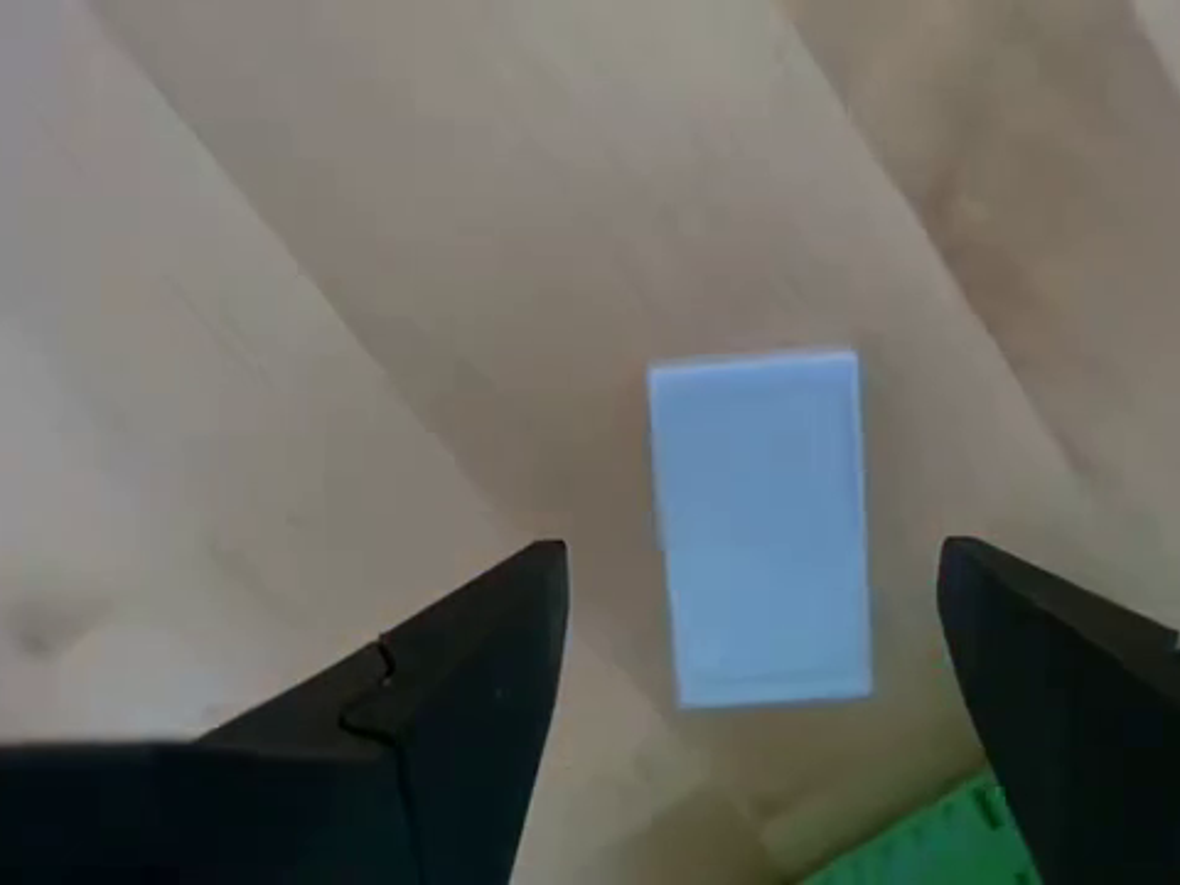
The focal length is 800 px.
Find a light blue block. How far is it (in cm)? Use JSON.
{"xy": [758, 478], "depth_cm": 13.5}
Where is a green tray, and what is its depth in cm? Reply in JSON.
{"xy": [955, 846], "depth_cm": 15.6}
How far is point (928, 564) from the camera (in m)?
0.155
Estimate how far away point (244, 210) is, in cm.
14.0
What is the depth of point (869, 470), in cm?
15.0
